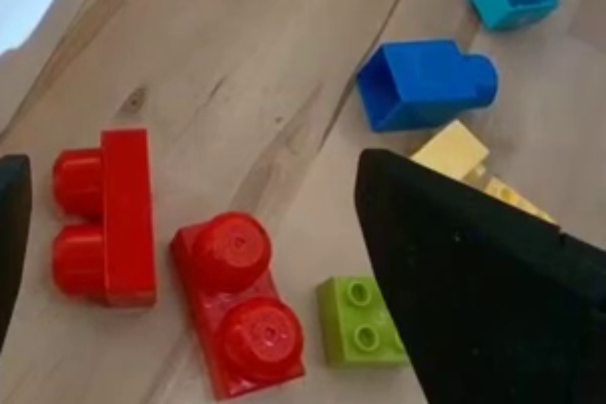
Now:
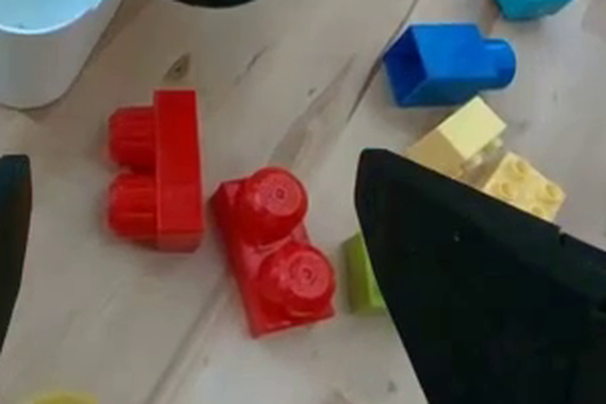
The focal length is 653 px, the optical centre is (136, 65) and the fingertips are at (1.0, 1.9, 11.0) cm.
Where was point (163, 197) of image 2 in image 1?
[112, 250]
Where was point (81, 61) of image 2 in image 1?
[21, 99]
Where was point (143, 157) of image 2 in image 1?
[90, 205]
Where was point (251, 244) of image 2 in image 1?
[212, 297]
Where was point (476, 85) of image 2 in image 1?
[455, 105]
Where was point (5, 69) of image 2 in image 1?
out of view
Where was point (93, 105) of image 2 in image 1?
[38, 147]
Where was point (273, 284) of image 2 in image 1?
[236, 342]
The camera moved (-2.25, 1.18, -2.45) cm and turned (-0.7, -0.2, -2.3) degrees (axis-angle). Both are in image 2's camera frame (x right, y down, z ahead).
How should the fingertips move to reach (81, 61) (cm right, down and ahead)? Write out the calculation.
Match in image 1: (21, 99)
Lens distortion: small
Corrected for the turn = (21, 99) rotated by (0.7, 0.2, 2.3) degrees = (22, 86)
Disparity in x = 22 − 81 = -59 px
Pixels from centre = 22 − 136 = -114 px
Depth = (focal length × move right − pixels from centre × move ahead) / disparity = (653 × (-2.25) − (-114) × (-2.45)) / (-59) = (-1469.25 − 279.3) / (-59) = -1748.55 / (-59) = 29.6 cm
Right of the camera = (x − centre x) × depth / focal length = (81 − 136) × 29.6 / 653 = -2.5 cm
Down from the camera = (y − centre y) × depth / focal length = (61 − 65) × 29.6 / 653 = -0.2 cm
Offset = (right, down, depth) − fingertips = (-2.5, -0.2, 29.6) − (1.0, 1.9, 11.0) = (-3.5, -2.1, 18.6) cm
Would closing now pinch that exact spot? no
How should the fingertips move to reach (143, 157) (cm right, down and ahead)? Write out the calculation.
Match in image 1: (90, 205)
Lens distortion: small
Corrected for the turn = (90, 205) rotated by (0.7, 0.2, 2.3) degrees = (87, 195)
Disparity in x = 87 − 143 = -56 px
Pixels from centre = 87 − 136 = -49 px
Depth = (focal length × move right − pixels from centre × move ahead) / disparity = (653 × (-2.25) − (-49) × (-2.45)) / (-56) = (-1469.25 − 120.05) / (-56) = -1589.3 / (-56) = 28.4 cm
Right of the camera = (x − centre x) × depth / focal length = (143 − 136) × 28.4 / 653 = 0.3 cm
Down from the camera = (y − centre y) × depth / focal length = (157 − 65) × 28.4 / 653 = 4.0 cm
Offset = (right, down, depth) − fingertips = (0.3, 4.0, 28.4) − (1.0, 1.9, 11.0) = (-0.7, 2.1, 17.4) cm
Would closing now pinch that exact spot? no
